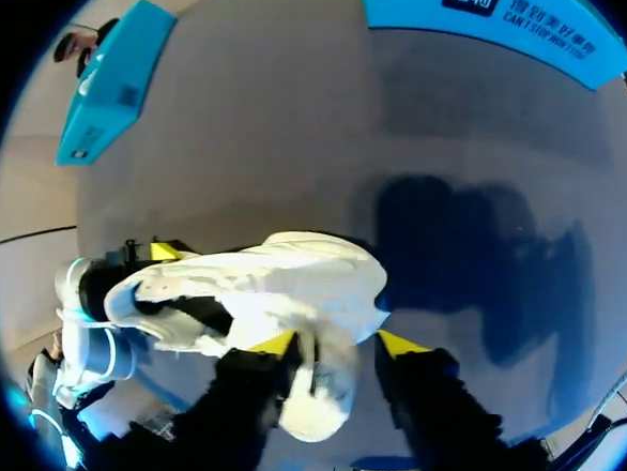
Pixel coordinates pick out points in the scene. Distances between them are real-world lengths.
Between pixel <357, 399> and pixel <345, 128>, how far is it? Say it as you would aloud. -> Twelve inches.
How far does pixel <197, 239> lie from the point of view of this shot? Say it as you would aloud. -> Ten inches.
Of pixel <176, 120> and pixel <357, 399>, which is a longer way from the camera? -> Pixel <176, 120>.
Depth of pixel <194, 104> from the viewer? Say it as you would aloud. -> Nine inches.
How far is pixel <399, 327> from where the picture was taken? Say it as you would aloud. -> Seven inches.
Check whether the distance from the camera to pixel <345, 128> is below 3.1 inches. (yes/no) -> No.
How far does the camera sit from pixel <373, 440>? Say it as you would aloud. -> Eight inches.
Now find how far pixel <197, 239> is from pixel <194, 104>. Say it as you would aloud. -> Seven inches.
